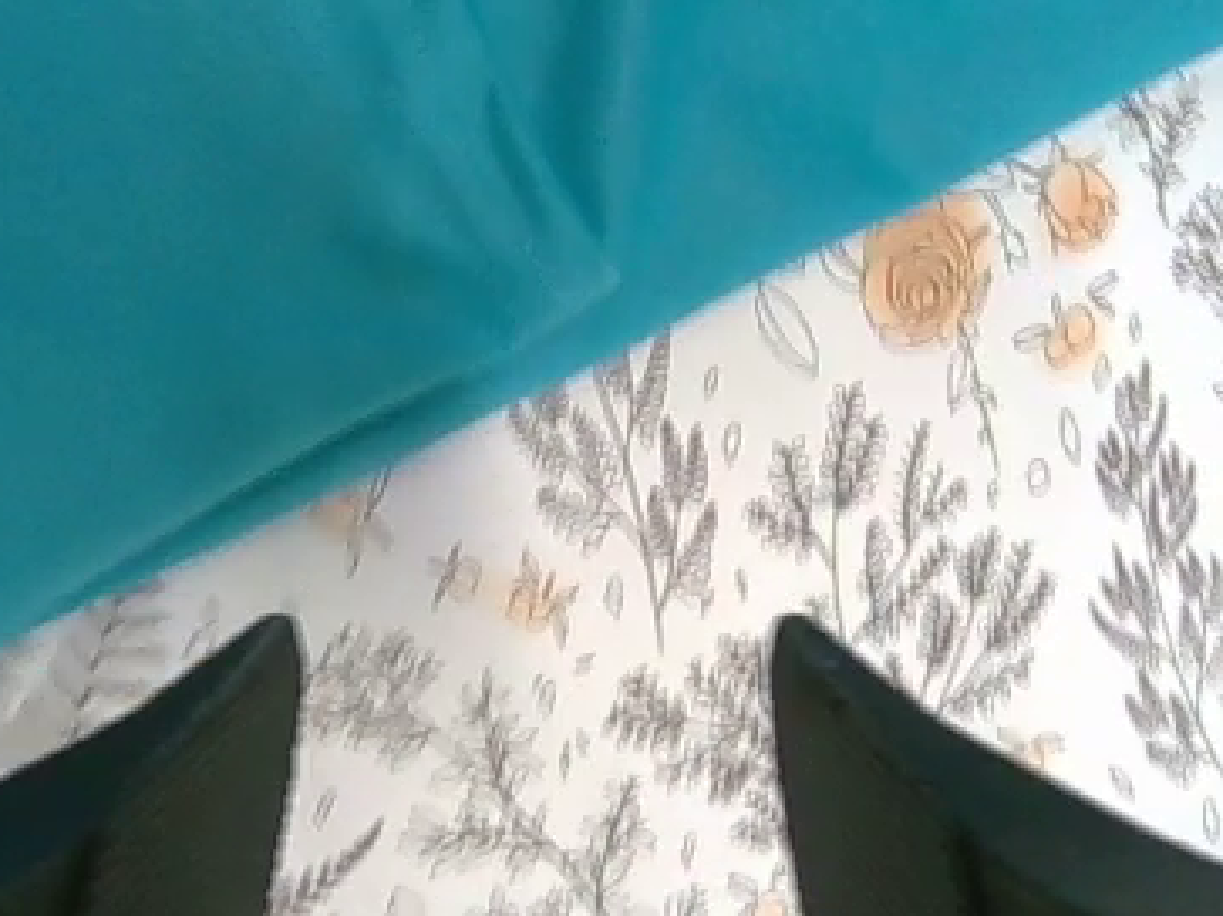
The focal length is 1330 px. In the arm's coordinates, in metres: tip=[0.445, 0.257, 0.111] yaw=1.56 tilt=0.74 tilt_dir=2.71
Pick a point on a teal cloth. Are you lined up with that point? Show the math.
Teal cloth: pixel (65, 95)
Going straight down, the gripper lands at: (369, 489)
Gap right in the picture ≈ -0.044 m
Gap up in the picture ≈ 0.064 m
Picture right, in the arm's axes = (cos(yaw), sin(yaw)) = (cos(1.56), sin(1.56)) = (0.011, 1.000)
Picture up, in the arm's axes = (-sin(yaw), cos(yaw)) = (-1.000, 0.011)
Move = gap right * picture right + gap up * picture up = -0.044 * (0.011, 1.000) + 0.064 * (-1.000, 0.011) = (-0.064, -0.043) m
Target = tip + move = (0.445, 0.257) + (-0.064, -0.043) = (0.381, 0.214) m
Distance to move = sqrt((-0.064)^2 + (-0.043)^2) = 0.077 m
Lined up (within 0.02 m)? 0.077 >= 0.02, so no
